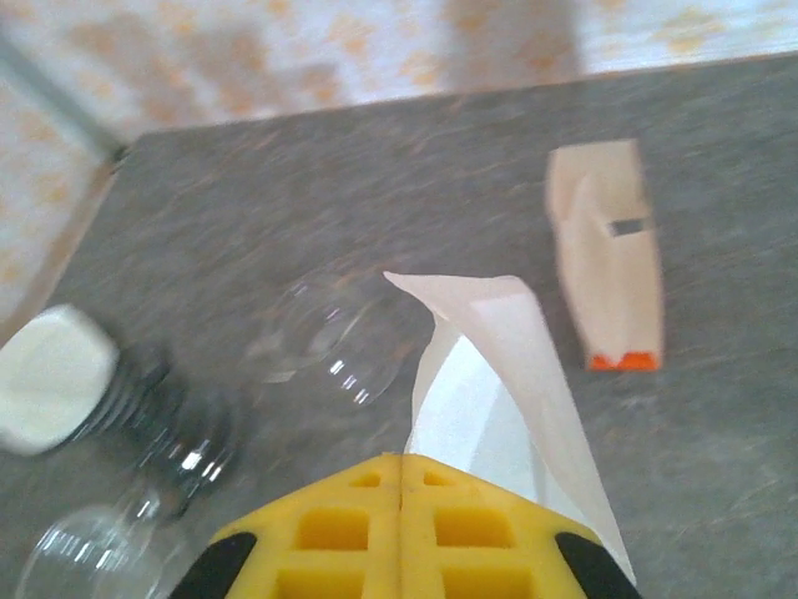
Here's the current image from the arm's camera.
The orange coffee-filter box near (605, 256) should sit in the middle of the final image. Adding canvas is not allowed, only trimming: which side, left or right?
left
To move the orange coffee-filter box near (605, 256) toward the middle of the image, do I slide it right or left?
left
